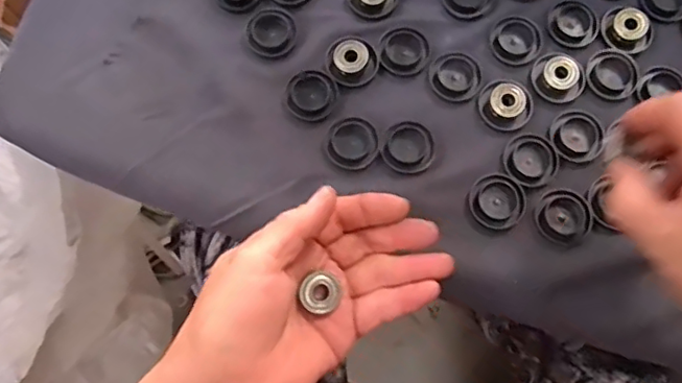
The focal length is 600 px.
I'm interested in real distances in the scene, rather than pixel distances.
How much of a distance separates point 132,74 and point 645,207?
12.13 inches

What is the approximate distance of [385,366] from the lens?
0.84m

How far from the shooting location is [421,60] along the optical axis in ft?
1.26

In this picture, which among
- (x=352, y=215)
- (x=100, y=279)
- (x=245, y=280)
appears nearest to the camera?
(x=245, y=280)

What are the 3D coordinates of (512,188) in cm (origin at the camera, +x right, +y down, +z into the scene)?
(10.5, -0.2, 36.0)

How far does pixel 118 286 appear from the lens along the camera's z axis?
1.953ft

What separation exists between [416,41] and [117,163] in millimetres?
200

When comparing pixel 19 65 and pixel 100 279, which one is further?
pixel 100 279

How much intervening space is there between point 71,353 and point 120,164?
0.961 ft

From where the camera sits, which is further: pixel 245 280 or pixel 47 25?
pixel 47 25

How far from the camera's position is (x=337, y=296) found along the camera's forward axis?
0.32 m

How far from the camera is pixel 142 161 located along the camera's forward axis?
14.94 inches

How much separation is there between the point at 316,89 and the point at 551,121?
0.15 meters

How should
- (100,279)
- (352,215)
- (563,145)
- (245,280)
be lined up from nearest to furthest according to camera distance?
(245,280), (352,215), (563,145), (100,279)

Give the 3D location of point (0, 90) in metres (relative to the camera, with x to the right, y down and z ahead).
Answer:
(-0.217, -0.066, 0.405)

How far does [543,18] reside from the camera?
0.39 m

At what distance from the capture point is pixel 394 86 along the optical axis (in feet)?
1.26

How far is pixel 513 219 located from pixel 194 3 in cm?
24.7

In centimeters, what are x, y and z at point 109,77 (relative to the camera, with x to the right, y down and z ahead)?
(-14.5, -7.2, 39.1)

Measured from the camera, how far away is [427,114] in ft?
1.25

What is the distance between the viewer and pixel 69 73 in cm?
39.3

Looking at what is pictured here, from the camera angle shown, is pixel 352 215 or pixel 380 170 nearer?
pixel 352 215

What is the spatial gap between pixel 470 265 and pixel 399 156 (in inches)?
3.15
